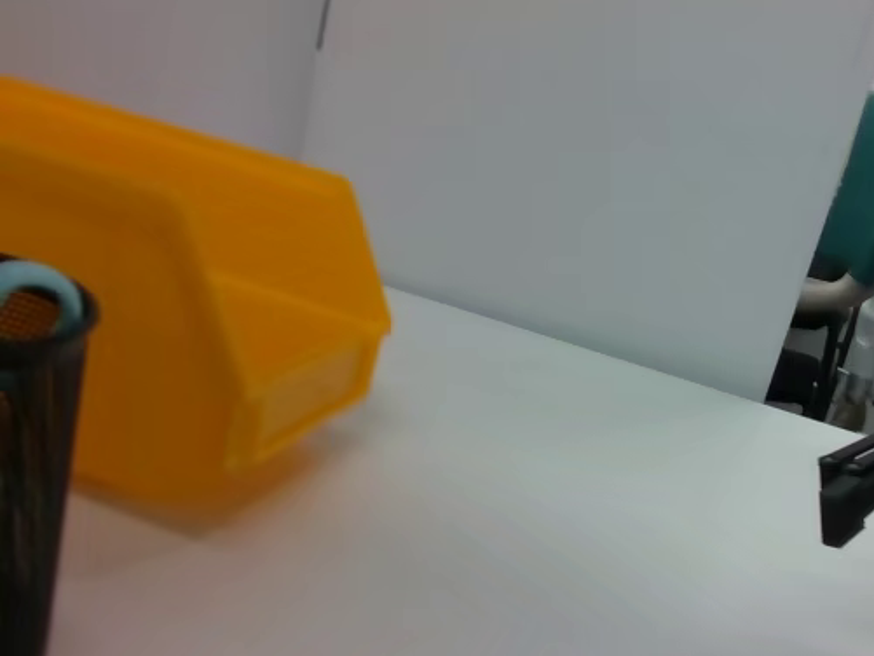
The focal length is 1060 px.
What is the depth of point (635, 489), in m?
0.549
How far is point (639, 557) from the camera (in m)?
0.470
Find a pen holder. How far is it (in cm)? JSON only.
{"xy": [27, 482], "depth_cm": 26.2}
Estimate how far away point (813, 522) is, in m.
0.572
